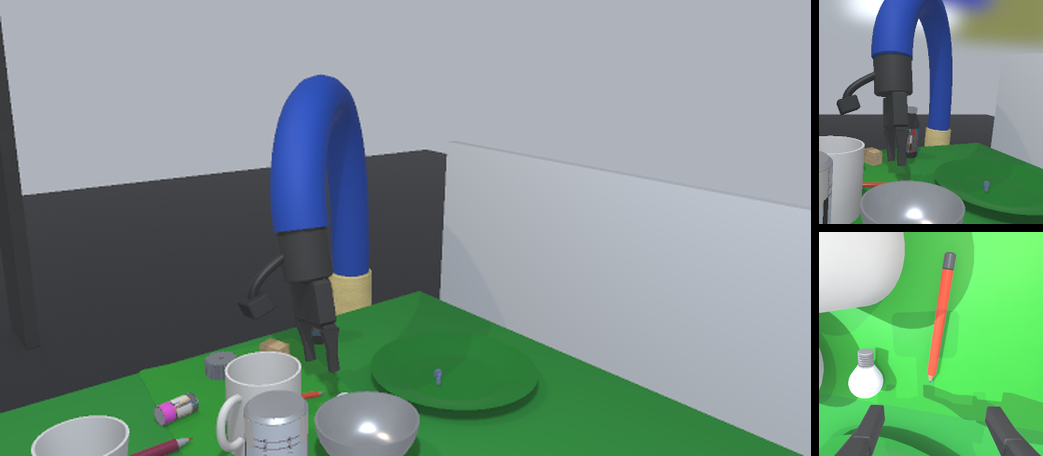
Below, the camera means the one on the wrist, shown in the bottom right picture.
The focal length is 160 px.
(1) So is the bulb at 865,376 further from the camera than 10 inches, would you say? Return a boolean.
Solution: False
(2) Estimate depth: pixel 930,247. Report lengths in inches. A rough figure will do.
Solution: 5
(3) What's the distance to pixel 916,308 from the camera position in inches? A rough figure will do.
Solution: 5
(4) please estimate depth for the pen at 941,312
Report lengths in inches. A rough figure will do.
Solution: 5
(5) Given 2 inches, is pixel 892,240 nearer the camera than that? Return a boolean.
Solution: False
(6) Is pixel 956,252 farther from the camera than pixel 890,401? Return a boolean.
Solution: False
